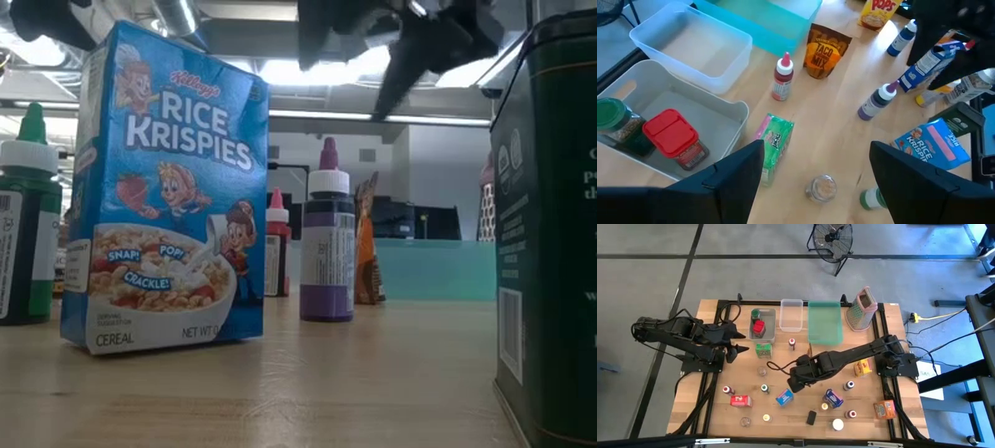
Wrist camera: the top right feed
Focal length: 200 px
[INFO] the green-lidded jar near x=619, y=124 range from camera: 0.241 metres
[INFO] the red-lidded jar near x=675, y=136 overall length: 0.096 metres
